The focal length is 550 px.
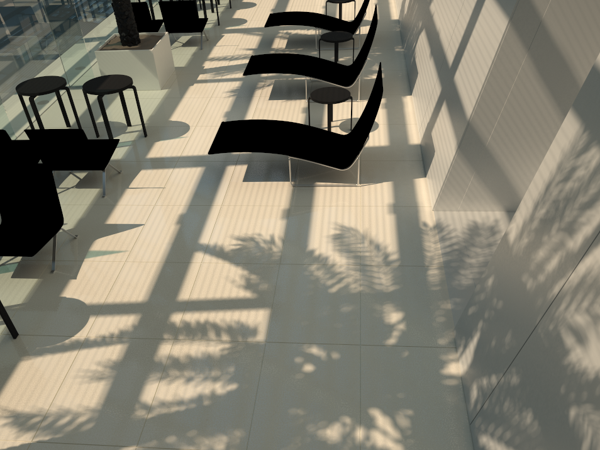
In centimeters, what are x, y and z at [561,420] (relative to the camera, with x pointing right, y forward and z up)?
(137, 276, -101)

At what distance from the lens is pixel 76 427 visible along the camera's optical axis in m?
3.98

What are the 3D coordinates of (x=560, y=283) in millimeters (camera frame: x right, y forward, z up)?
(1494, 3163, -336)

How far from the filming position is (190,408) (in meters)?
4.10

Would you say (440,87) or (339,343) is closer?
(339,343)

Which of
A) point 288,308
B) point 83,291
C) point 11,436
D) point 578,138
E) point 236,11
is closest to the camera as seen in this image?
point 578,138

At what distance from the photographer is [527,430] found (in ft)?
10.0

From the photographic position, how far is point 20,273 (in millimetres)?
5682

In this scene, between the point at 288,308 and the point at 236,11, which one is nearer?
the point at 288,308

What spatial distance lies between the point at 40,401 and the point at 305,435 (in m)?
2.17

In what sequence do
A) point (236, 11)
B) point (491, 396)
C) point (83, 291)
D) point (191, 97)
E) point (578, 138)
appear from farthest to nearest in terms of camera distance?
point (236, 11) → point (191, 97) → point (83, 291) → point (491, 396) → point (578, 138)

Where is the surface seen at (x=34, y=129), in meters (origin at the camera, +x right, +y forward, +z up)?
(-3.02, 6.51, 1.06)

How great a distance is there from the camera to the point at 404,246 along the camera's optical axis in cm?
580

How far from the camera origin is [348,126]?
330 inches

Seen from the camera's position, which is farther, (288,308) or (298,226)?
(298,226)

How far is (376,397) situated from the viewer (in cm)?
412

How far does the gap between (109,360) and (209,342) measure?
87cm

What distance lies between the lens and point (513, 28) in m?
5.30

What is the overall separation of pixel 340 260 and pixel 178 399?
88.8 inches

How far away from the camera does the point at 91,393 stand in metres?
4.26

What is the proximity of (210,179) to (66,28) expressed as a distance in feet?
15.0

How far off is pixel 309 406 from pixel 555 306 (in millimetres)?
1908

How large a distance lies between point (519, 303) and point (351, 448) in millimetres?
1526
